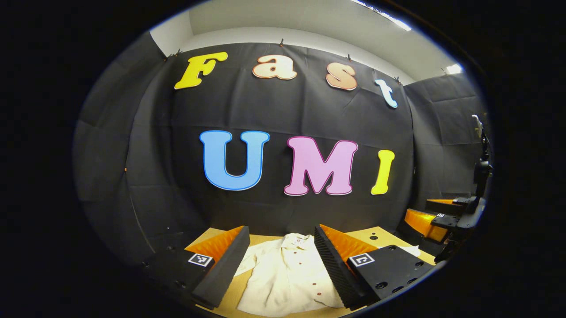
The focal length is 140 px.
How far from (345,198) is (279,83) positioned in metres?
0.77

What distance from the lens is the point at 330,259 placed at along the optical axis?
79 mm

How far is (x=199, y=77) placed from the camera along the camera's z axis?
0.59 metres

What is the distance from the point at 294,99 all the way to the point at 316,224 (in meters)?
0.74

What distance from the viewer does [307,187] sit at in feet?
2.16

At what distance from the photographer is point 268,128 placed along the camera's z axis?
63.7 centimetres

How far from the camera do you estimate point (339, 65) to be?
2.048 ft

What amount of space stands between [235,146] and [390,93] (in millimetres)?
1054

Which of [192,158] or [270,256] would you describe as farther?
[192,158]

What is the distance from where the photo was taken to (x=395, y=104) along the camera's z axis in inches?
25.23

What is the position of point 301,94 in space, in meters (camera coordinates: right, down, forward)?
(0.095, -0.391, 0.630)

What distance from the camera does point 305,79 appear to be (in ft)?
2.05

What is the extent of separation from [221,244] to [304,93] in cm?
73.6

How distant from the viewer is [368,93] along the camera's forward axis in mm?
633

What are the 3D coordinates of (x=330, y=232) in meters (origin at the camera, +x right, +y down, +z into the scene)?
(0.047, 0.079, 0.120)

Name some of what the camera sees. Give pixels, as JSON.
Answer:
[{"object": "cream shirt", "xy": [287, 274]}]

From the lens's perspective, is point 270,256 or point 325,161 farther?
point 325,161
